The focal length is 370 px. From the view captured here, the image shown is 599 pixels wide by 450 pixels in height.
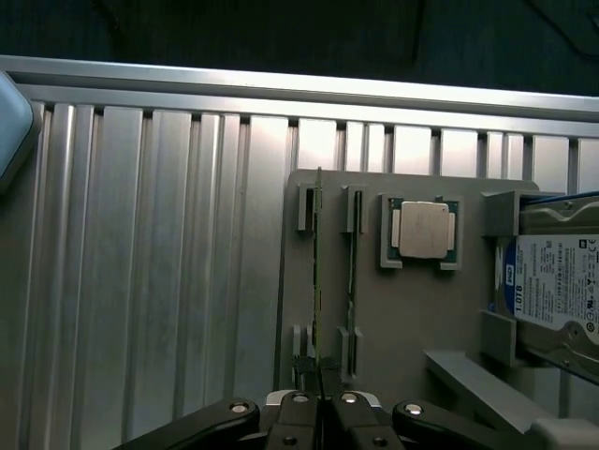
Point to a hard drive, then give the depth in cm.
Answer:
(552, 281), 22.9 cm

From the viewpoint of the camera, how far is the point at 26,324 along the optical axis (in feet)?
0.952

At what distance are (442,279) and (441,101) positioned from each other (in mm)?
148

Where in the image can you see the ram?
(316,272)

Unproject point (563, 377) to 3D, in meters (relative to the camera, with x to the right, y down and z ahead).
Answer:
(0.223, 0.125, 0.307)

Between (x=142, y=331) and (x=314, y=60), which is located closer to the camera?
(x=142, y=331)

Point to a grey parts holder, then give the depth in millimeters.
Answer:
[412,319], 293 millimeters

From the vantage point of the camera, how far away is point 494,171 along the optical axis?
307 millimetres

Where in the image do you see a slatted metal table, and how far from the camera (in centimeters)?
(141, 262), 29.5 centimeters

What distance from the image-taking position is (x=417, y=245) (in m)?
0.282

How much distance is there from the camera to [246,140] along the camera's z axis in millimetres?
305

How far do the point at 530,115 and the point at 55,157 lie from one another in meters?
0.400

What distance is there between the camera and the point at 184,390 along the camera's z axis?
0.292 meters

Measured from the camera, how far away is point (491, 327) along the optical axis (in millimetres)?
282

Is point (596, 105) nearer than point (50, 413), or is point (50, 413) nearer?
point (50, 413)

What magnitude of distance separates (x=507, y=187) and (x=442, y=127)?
0.073m

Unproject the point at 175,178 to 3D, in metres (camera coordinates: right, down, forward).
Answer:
(-0.100, -0.041, 0.299)

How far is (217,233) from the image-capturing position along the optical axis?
0.981 ft

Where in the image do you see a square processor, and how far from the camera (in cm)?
(423,231), 28.2 cm

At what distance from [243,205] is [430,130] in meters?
0.167

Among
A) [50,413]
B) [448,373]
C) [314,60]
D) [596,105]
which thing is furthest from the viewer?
[314,60]

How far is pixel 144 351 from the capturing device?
293 mm
